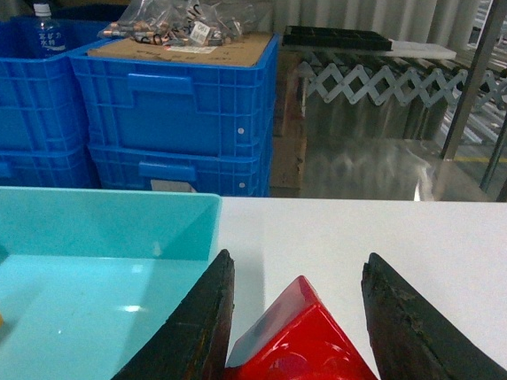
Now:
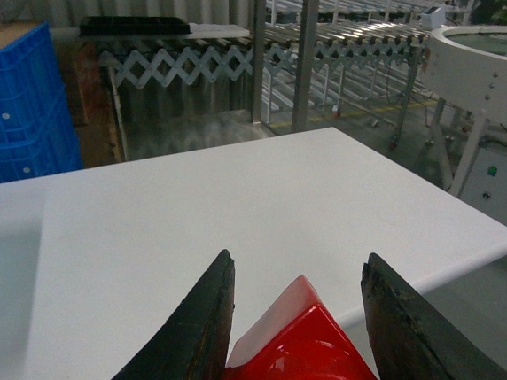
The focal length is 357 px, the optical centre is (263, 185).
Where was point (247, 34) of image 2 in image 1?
[453, 56]
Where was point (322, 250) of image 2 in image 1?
out of view
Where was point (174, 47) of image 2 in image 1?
[368, 63]
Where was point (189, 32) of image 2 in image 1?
[389, 49]
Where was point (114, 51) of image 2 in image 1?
[310, 62]
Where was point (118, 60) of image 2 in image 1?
[314, 72]
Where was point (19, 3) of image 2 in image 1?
[259, 16]
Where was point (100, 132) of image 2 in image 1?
[292, 146]
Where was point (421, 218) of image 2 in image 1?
out of view
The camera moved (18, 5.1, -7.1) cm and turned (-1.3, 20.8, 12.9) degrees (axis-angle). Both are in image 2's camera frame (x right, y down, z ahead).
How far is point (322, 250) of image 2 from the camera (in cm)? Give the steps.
Match in image 1: out of view, so can't triangulate
Estimated depth: about 51.2 cm
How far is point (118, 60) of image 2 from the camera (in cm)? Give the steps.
Match in image 1: (314, 72)
Lens distortion: small
Without the rotation = (314, 72) rotated by (1.3, -20.8, -12.9) degrees = (155, 66)
Disparity in x = 155 - 118 = 37 px
Pixels from centre = 155 - 263 = -108 px
Depth = (focal length * move right - pixels from centre * move ahead) / disparity = (357 * 18 - (-108) * (-7.1)) / 37 = (6426 - 766.8) / 37 = 5659.2 / 37 = 153.0 cm
